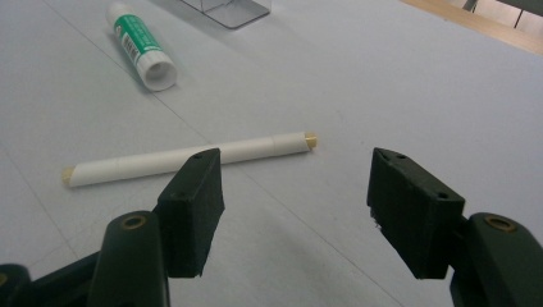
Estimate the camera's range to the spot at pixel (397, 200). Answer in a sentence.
The spot at pixel (397, 200) sits 8.1 centimeters from the camera.
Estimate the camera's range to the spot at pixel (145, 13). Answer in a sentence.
The spot at pixel (145, 13) sits 27.5 centimeters from the camera.
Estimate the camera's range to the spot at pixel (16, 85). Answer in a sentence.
The spot at pixel (16, 85) sits 20.3 centimeters from the camera.
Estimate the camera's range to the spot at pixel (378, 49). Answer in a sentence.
The spot at pixel (378, 49) sits 26.3 centimeters from the camera.
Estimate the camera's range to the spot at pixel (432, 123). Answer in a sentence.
The spot at pixel (432, 123) sits 20.9 centimeters from the camera.
